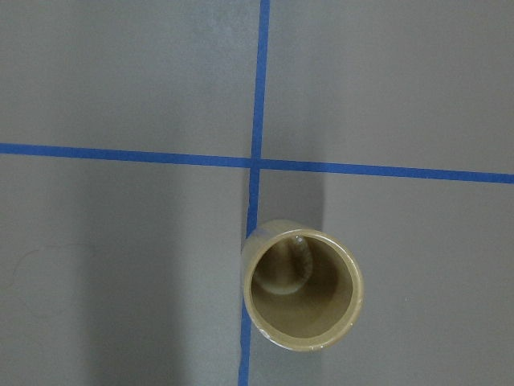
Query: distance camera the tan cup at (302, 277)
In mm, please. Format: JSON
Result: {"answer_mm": 371}
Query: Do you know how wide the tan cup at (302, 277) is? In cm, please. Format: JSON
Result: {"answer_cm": 8.1}
